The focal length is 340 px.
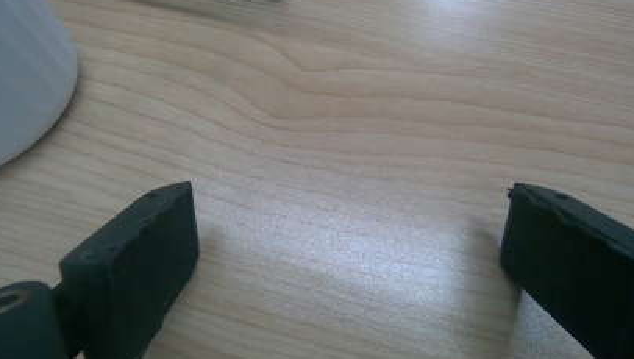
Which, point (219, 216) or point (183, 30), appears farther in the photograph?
point (183, 30)

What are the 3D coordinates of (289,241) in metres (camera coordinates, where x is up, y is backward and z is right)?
(-0.018, -0.101, -0.008)

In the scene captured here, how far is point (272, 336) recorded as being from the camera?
0.089 m

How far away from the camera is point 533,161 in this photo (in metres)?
0.113

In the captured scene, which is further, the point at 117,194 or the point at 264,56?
the point at 264,56

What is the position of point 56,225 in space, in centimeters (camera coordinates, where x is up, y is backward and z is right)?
(-1.4, -10.4, -7.9)

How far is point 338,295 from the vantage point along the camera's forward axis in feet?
0.307

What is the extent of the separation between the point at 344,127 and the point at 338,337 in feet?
0.221

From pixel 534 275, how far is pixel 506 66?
91 mm

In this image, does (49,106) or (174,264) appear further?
(49,106)

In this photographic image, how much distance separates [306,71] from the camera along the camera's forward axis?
131mm

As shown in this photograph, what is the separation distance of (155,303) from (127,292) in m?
0.010

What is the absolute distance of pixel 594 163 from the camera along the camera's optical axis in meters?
0.112

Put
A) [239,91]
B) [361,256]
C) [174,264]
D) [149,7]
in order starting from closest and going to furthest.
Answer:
[174,264] → [361,256] → [239,91] → [149,7]

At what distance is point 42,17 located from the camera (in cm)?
11.0

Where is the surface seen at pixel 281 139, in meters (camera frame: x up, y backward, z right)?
(0.014, -0.117, -0.012)

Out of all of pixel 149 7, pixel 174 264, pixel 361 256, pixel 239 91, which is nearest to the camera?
pixel 174 264

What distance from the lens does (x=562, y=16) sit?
145 millimetres

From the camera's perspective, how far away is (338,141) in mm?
117

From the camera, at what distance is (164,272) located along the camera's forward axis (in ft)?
0.235

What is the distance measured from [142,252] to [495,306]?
0.292ft

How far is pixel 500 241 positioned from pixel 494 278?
0.039 ft

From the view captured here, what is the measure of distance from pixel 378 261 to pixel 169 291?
0.182 ft
